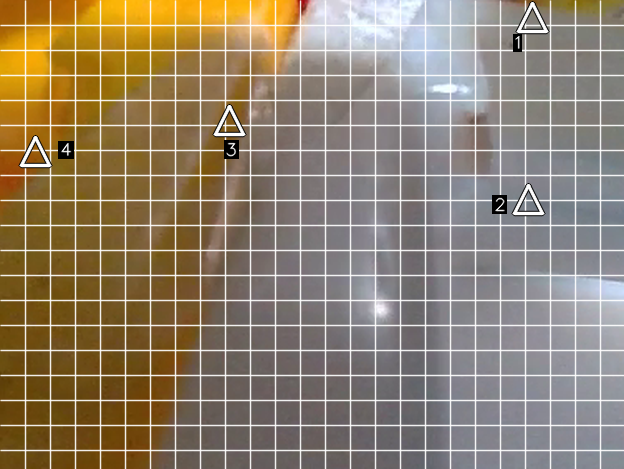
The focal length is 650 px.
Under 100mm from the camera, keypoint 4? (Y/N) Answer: Y
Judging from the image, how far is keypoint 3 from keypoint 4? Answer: approximately 16mm
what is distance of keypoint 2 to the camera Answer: approximately 50mm
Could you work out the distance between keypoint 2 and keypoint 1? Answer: approximately 23mm
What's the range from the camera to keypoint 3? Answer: approximately 55mm
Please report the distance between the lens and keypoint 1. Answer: approximately 62mm
